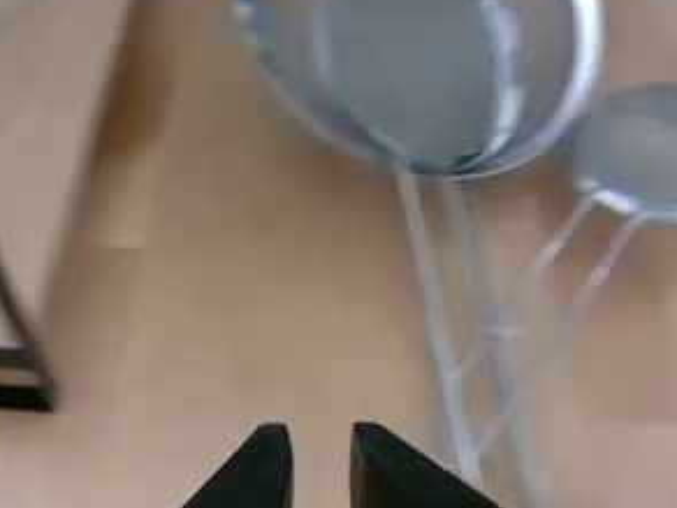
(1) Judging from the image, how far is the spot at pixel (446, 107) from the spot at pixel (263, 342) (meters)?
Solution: roughly 0.138 m
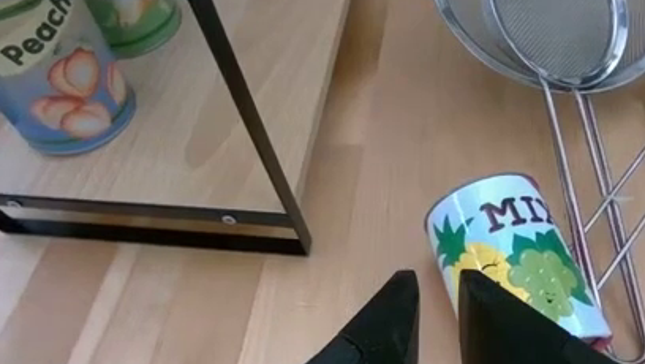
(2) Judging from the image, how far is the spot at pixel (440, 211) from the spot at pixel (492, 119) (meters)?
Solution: roughly 0.125 m
